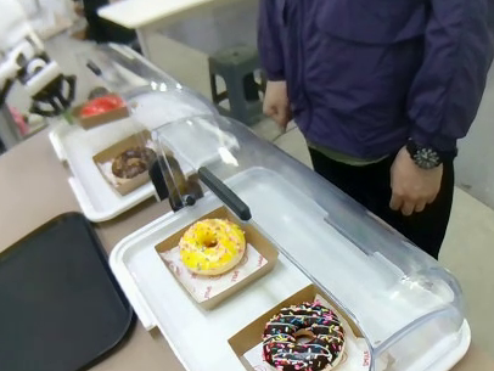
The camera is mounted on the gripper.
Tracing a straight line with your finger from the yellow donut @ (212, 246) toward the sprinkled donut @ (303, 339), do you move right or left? Right.
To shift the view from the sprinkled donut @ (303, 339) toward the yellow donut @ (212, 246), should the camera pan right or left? Left.
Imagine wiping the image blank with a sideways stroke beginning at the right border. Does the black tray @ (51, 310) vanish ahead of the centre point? No.
